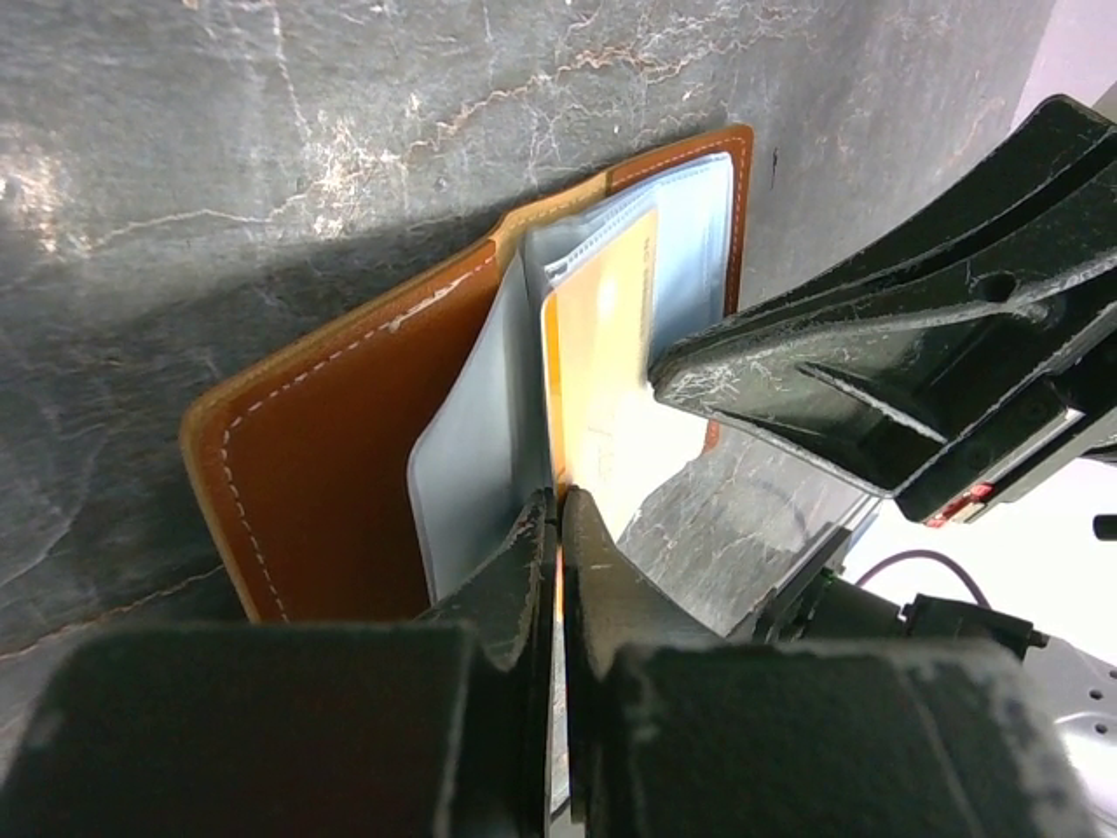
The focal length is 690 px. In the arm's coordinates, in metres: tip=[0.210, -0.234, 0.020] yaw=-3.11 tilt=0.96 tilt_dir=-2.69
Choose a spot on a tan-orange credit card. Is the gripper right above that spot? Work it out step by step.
Tan-orange credit card: at (603, 367)
Going straight down, the gripper lands at: (508, 487)
Offset right in the picture ≈ 0.021 m
Offset up in the picture ≈ 0.026 m
Picture right, in the arm's axes = (cos(yaw), sin(yaw)) = (cos(-3.11), sin(-3.11)) = (-1.000, -0.032)
Picture up, in the arm's axes = (-sin(yaw), cos(yaw)) = (0.032, -1.000)
Move = offset right × picture right + offset up × picture up = 0.021 × (-1.000, -0.032) + 0.026 × (0.032, -1.000) = (-0.020, -0.027) m
Target = tip + move = (0.210, -0.234) + (-0.020, -0.027) = (0.190, -0.261) m
Length of the move = √((-0.020)² + (-0.027)²) = 0.034 m
Lined up (within 0.02 m)? 0.034 ≥ 0.02, so no
